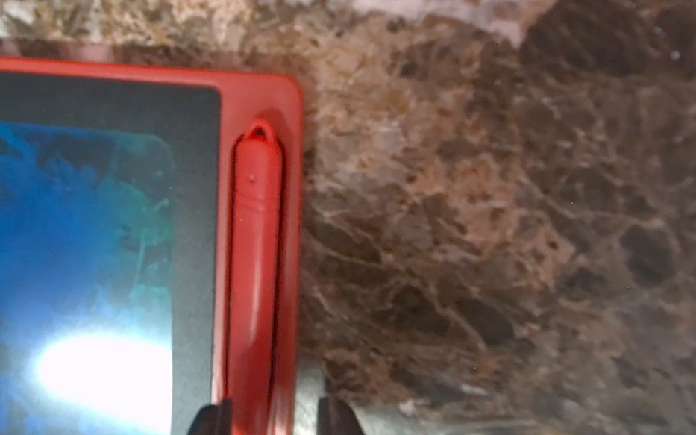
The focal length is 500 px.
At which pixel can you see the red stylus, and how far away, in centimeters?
(252,275), 9.6 centimeters

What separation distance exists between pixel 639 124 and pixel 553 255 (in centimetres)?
2.5

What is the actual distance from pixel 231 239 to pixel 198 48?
0.035 m

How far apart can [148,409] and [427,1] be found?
95 mm

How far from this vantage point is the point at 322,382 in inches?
4.28

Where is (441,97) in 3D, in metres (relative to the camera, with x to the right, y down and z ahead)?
(0.016, -0.021, 0.093)

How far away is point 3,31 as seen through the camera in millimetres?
90

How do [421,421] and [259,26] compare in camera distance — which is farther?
[421,421]

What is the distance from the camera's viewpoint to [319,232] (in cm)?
10.0

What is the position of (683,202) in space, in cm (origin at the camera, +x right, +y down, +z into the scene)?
(5.6, -0.3, 9.7)

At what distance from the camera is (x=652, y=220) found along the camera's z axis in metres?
0.098

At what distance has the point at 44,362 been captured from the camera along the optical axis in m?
0.105

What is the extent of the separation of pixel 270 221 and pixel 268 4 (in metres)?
0.038

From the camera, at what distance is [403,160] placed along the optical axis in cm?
9.6

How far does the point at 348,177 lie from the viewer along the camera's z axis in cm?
9.7

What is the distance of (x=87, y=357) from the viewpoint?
105 mm
